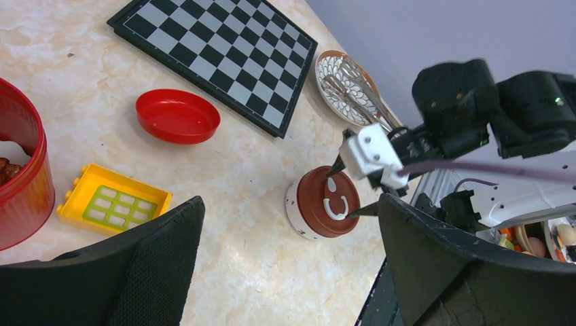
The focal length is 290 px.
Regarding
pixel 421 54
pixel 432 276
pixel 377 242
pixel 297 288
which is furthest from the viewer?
pixel 421 54

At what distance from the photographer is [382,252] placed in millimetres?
581

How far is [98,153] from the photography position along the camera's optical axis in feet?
1.194

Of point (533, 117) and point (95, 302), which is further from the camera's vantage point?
point (533, 117)

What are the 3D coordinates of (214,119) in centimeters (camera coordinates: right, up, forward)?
(-11.6, 6.6, 43.9)

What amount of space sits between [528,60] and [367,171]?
2.112ft

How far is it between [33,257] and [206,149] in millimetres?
234

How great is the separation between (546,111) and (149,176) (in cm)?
45.8

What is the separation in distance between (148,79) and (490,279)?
1.585 ft

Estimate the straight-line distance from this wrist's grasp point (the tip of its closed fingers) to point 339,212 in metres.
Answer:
0.331

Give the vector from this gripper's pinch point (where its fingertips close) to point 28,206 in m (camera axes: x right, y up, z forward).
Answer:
(-0.217, -0.017, 0.089)

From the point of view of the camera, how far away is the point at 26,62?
14.06 inches

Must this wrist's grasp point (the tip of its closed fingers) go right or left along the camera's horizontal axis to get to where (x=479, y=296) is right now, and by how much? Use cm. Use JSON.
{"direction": "right", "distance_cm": 4.5}

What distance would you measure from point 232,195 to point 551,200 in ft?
1.663

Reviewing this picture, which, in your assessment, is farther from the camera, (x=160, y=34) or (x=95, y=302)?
(x=160, y=34)

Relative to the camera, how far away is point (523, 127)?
0.295 metres

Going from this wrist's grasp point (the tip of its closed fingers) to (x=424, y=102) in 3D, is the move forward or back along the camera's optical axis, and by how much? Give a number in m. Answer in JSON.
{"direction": "forward", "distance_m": 0.144}

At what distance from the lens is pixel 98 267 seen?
0.066 meters

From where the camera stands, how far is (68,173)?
0.338m

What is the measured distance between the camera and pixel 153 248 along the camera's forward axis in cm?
9.1

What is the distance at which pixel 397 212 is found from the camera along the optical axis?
0.399 ft

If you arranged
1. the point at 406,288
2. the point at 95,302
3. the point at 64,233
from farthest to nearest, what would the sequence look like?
the point at 64,233 > the point at 406,288 > the point at 95,302

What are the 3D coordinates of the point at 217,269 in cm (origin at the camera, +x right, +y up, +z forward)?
(-10.1, -14.3, 39.1)

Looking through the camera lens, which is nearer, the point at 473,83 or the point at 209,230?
the point at 473,83

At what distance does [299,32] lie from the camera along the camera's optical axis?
2.225 feet

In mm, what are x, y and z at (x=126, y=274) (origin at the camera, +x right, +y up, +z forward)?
(-44, -29, 77)

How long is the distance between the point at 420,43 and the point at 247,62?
484 millimetres
